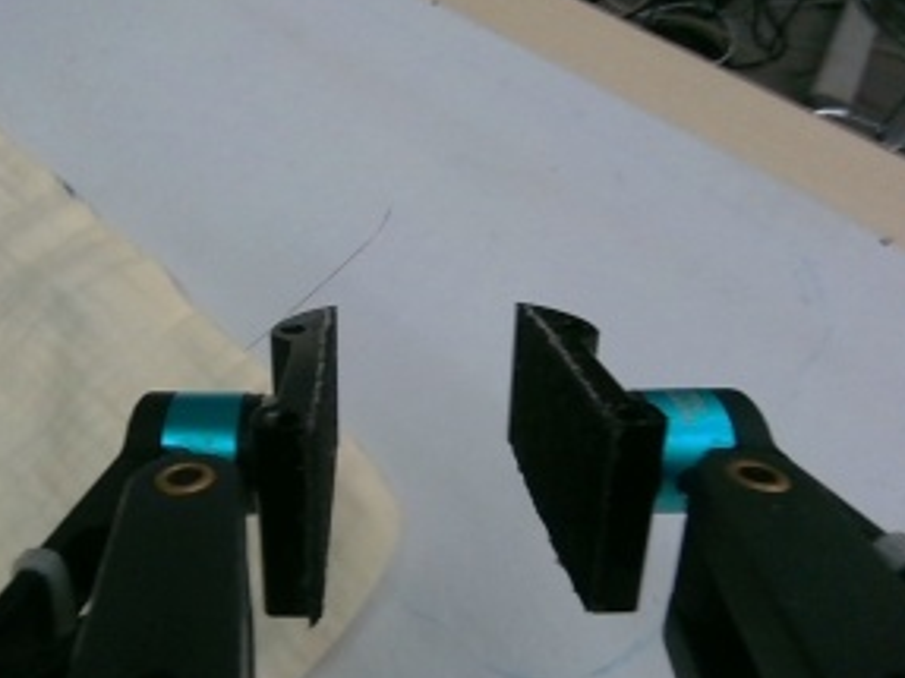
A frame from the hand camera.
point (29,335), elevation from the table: 0 cm
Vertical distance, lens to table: 17 cm
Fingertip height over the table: 7 cm
